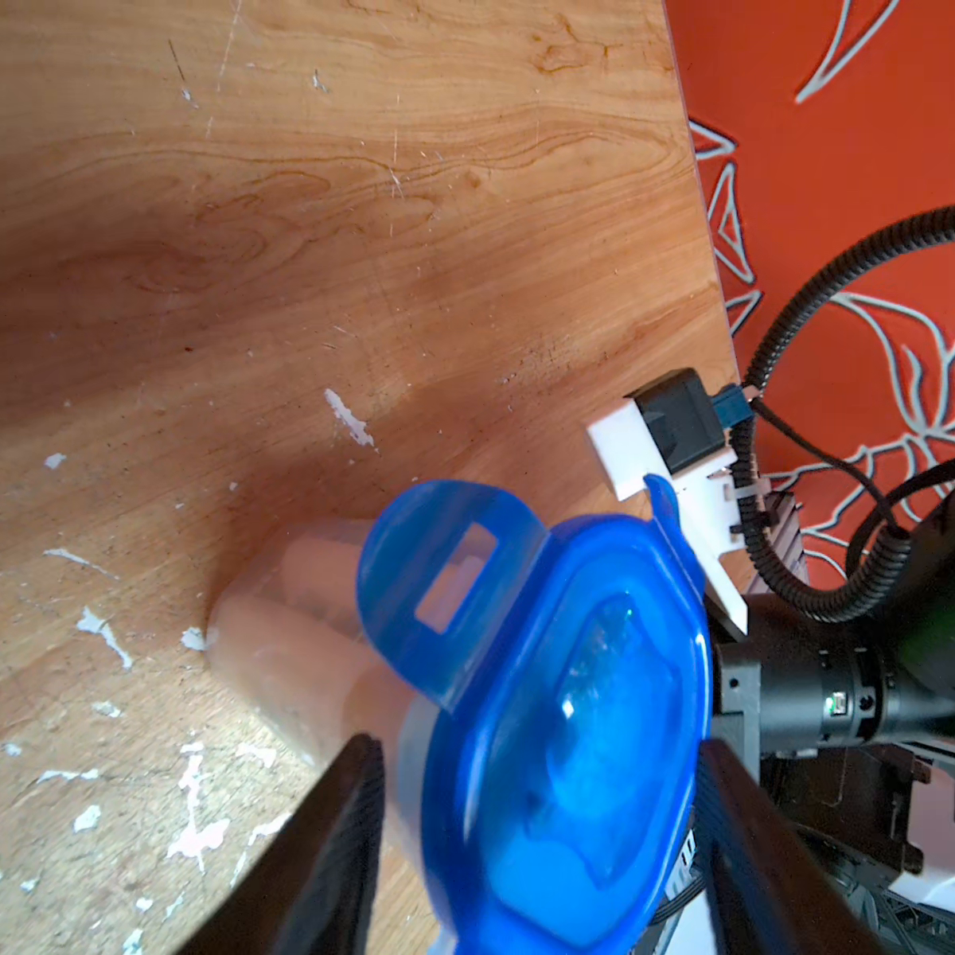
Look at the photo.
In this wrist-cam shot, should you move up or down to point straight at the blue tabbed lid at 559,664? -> The gripper should go up.
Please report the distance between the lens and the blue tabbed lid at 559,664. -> 3.6 in, roughly.
